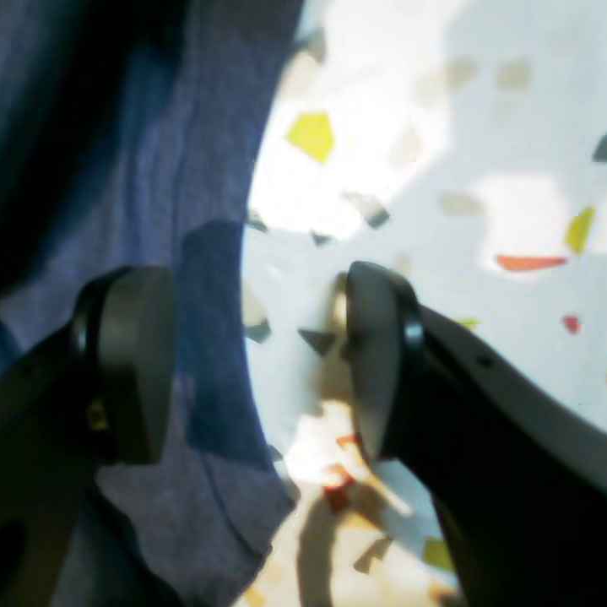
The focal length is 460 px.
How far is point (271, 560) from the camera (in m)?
0.137
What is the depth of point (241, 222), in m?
0.118
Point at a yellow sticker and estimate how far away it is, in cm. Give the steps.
Position in the image: (311, 132)
Endpoints: (294, 122), (333, 144)
Span in the image = √((333 − 294)² + (144 − 122)²) = 45 px
Real span ≈ 1.1 cm
Depth = focal length × real span ÷ span in the image = 460 × 1.1 ÷ 45 = 11.2 cm
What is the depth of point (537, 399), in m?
0.066
